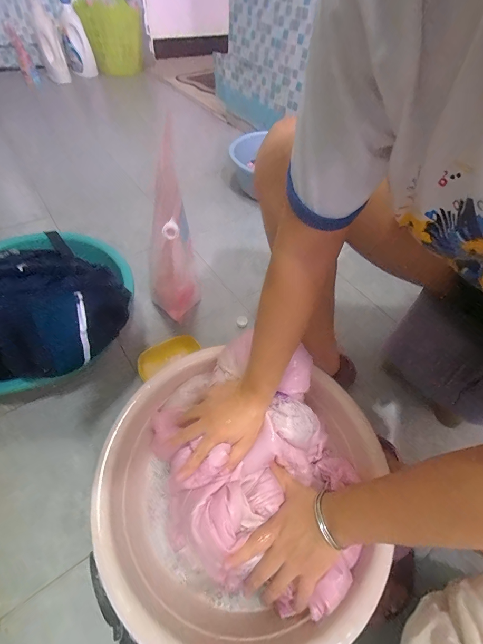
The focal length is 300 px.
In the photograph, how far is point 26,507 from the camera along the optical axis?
0.490 metres

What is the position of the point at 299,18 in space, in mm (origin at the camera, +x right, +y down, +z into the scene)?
(185, -976, 976)

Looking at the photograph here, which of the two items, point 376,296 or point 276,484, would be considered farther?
point 376,296

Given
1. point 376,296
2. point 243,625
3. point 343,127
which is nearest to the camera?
point 343,127

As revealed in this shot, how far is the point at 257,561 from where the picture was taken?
1.233 ft

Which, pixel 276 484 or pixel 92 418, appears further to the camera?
pixel 92 418

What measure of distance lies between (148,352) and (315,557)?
440 mm

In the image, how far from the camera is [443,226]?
0.912ft

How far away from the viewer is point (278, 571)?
37.0 centimetres

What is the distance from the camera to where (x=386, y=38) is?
0.624 ft

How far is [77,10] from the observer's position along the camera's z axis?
5.045 ft

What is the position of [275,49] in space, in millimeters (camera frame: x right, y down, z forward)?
(121, -966, 1078)

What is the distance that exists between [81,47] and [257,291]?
6.258ft

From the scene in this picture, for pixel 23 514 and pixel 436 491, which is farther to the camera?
pixel 23 514

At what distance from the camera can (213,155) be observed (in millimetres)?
1310

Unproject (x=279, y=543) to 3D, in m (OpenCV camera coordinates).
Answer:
(0.047, 0.274, 0.376)

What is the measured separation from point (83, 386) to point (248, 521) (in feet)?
1.443

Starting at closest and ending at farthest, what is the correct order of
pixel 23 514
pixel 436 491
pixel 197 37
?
pixel 436 491
pixel 23 514
pixel 197 37

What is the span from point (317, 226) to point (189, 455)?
1.150 feet

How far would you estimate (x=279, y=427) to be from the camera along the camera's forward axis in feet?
1.390

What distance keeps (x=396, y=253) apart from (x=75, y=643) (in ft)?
2.306

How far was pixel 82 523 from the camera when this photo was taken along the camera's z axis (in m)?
0.484

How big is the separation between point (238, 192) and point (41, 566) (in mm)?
1107
